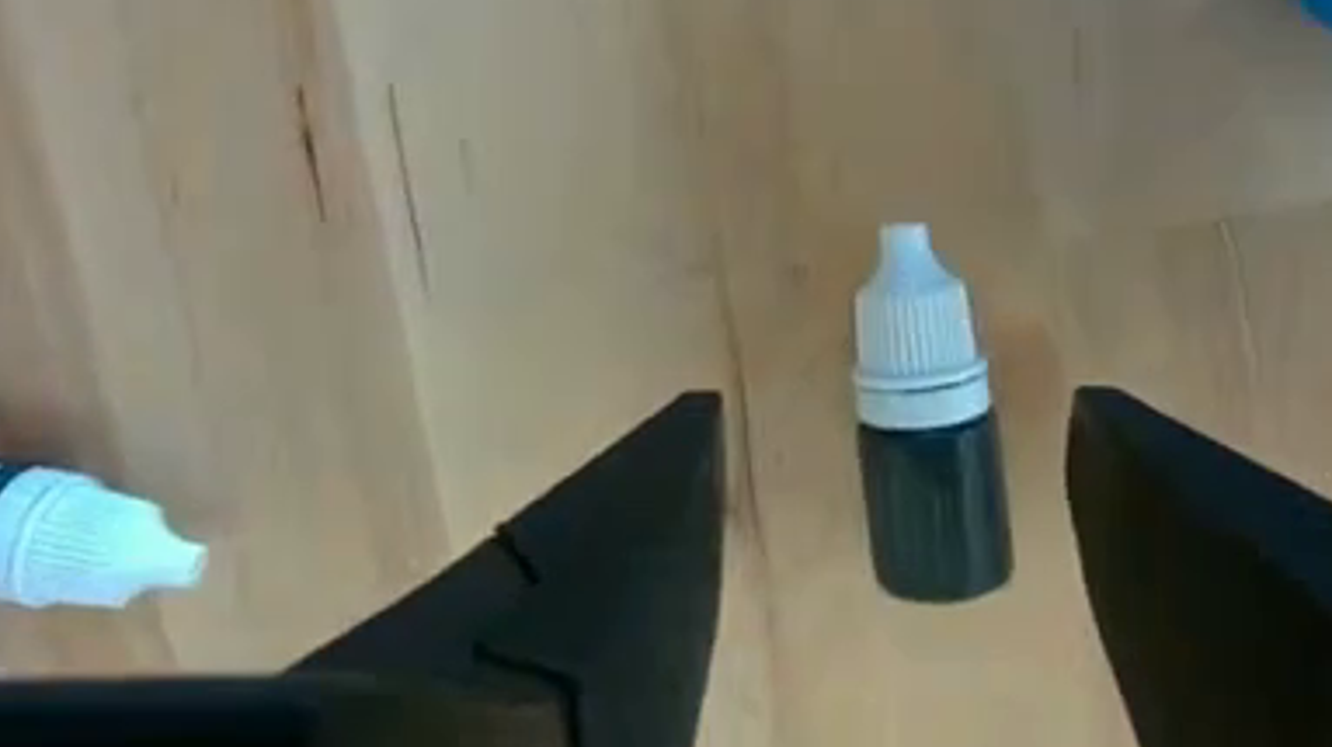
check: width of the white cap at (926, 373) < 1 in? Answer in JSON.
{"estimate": true}
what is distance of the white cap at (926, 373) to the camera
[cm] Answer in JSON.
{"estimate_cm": 14.1}
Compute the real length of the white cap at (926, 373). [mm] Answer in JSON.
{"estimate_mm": 26}
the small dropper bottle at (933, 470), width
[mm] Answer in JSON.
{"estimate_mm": 17}
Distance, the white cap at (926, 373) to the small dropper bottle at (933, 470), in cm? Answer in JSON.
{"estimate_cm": 1.2}
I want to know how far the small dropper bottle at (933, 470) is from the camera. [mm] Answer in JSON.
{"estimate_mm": 142}
